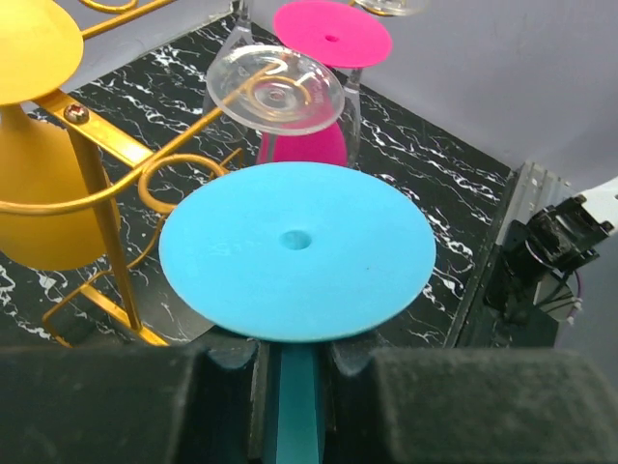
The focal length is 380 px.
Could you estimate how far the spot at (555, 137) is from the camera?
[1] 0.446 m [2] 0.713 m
[2]
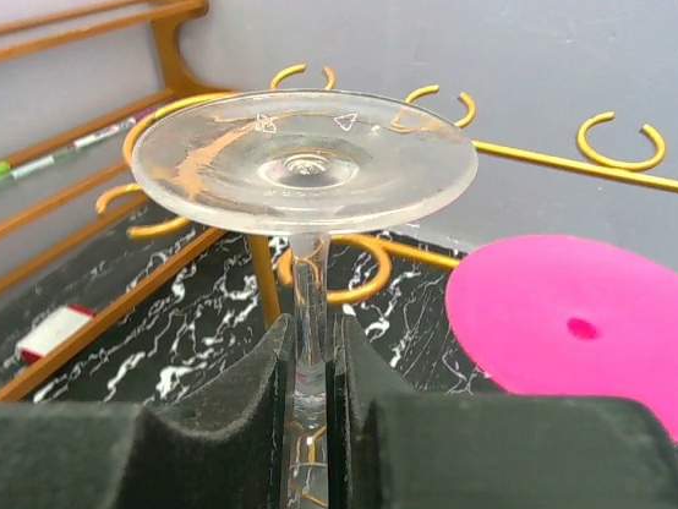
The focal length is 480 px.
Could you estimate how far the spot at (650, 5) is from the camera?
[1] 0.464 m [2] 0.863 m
[1]
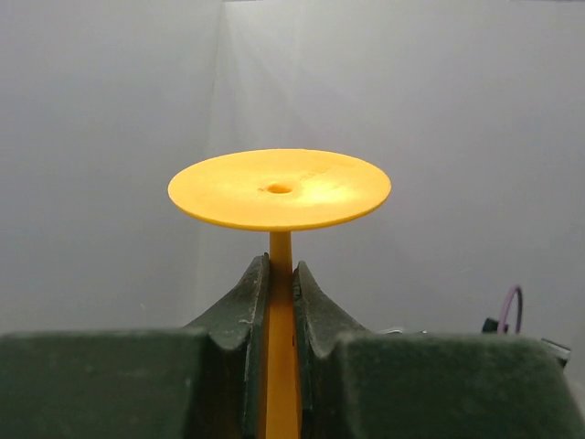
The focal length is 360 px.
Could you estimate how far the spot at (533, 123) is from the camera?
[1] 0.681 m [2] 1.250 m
[1]
